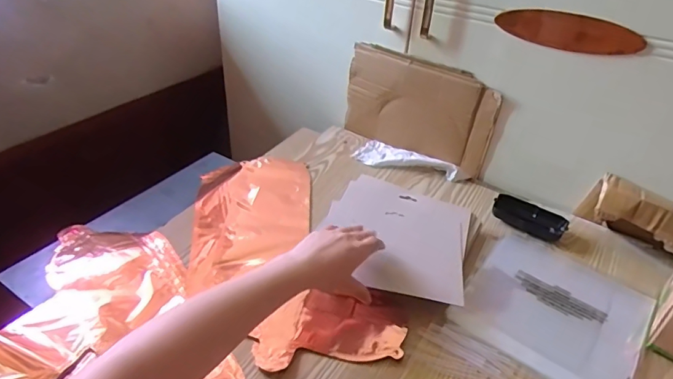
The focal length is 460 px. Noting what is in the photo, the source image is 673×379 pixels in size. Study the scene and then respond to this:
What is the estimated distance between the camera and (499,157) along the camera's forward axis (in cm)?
79.5

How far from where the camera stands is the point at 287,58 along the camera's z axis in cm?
114.4

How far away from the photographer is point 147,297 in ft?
1.869

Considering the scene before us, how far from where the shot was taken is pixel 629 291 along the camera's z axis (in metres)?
0.645

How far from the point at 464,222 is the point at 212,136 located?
0.695 metres

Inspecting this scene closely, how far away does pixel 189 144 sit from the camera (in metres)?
1.065

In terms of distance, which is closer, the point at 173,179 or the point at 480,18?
the point at 480,18

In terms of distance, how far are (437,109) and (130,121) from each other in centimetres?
69.1

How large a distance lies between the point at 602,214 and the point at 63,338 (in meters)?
0.738

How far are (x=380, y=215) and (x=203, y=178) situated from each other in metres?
0.330

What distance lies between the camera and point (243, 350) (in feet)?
1.670

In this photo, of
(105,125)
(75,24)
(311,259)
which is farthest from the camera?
(105,125)

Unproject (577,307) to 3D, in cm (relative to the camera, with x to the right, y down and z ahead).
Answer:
(30.9, 15.1, 58.8)

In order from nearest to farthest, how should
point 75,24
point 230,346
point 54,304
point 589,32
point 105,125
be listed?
point 230,346 < point 54,304 < point 589,32 < point 75,24 < point 105,125

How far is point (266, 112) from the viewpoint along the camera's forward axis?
118.6 cm

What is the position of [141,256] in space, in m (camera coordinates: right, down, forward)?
(-0.264, 0.091, 0.616)

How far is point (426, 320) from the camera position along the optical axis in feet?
1.849

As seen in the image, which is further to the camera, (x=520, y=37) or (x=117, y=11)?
(x=117, y=11)

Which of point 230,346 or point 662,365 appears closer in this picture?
point 230,346

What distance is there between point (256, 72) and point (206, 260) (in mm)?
638

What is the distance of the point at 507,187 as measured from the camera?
31.73 inches

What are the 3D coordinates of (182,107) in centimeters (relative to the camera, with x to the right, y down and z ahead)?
(-37.7, -20.1, 111.8)

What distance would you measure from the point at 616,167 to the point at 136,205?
76.0 cm
